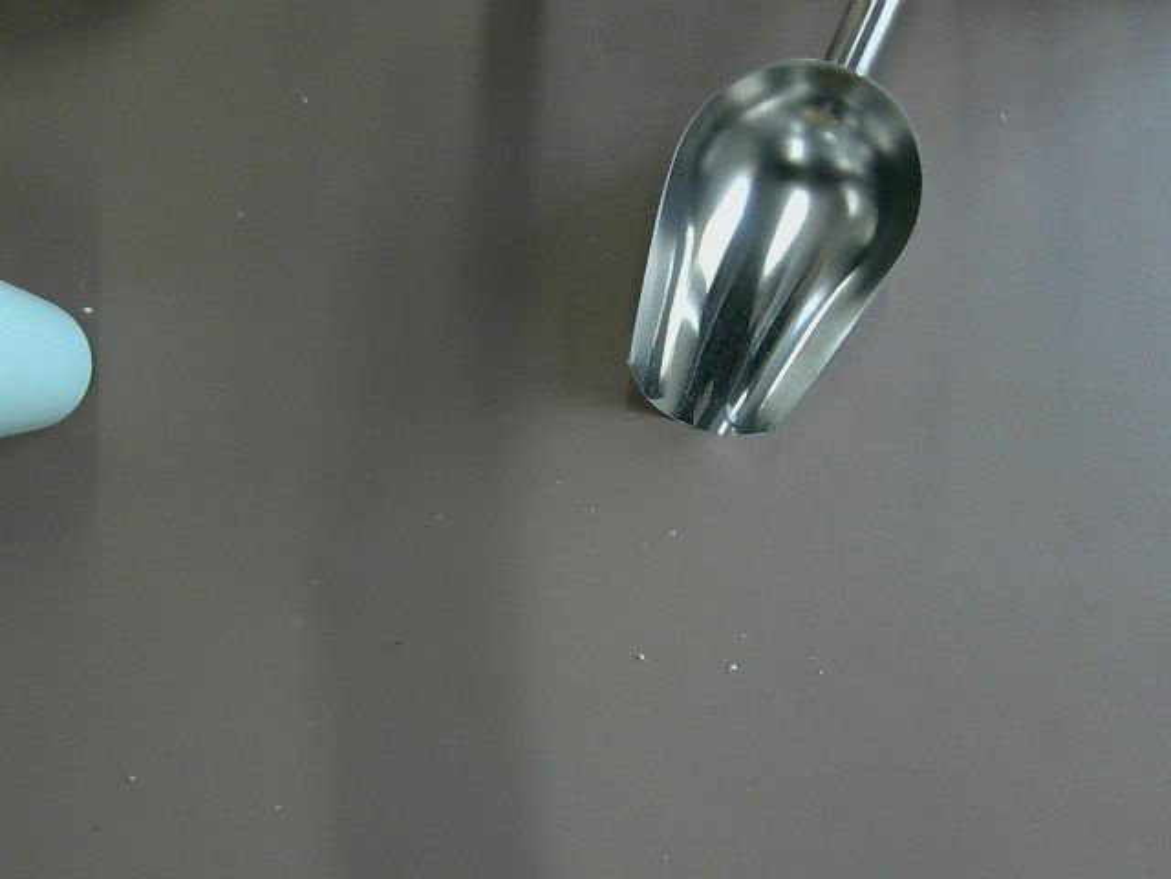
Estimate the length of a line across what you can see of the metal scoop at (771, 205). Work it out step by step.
Actual span ≈ 9.6 cm
Edge pixels: (668, 175), (903, 245)
Apparent span = √((903 − 668)² + (245 − 175)²) = 245 px
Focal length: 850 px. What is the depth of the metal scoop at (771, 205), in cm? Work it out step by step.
Depth = focal length × actual span ÷ apparent span = 850 × 9.6 ÷ 245 = 33.3 cm
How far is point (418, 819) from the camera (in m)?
0.369
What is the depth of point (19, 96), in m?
0.369
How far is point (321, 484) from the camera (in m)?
0.369
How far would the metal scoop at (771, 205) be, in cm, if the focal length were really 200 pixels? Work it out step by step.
Depth = focal length × actual span ÷ apparent span = 200 × 9.6 ÷ 245 = 7.8 cm
